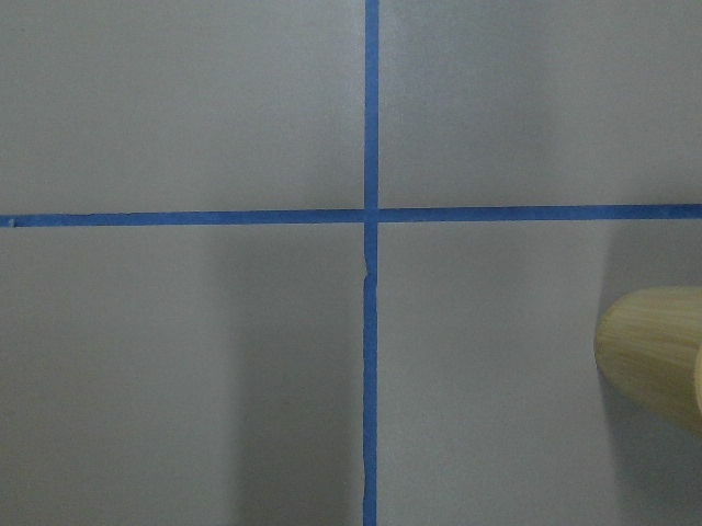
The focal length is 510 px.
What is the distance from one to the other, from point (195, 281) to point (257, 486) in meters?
0.160

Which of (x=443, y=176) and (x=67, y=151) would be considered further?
(x=67, y=151)

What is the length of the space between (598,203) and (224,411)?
1.015ft

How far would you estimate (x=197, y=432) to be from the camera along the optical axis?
1.257 ft

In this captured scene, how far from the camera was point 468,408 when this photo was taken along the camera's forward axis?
1.182 feet

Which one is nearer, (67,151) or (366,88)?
(366,88)

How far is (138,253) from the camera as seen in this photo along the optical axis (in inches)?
15.41

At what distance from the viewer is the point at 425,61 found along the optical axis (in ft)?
1.208

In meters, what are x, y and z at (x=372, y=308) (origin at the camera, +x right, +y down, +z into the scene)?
(0.015, 0.034, 0.370)

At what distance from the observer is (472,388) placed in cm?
36.0

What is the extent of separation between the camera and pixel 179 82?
0.390m

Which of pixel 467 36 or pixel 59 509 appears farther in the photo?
pixel 59 509

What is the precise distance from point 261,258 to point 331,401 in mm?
118

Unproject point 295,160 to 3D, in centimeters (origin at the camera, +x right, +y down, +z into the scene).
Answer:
(-4.2, -7.5, 37.8)

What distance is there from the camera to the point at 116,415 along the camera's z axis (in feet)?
1.283

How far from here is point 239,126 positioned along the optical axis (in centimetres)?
38.4

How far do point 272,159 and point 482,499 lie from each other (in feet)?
0.947

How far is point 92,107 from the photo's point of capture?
0.398 m

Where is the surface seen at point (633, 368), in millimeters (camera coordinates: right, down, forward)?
(161, 61, 289)

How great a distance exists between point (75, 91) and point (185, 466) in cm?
30.5

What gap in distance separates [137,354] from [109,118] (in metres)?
0.185
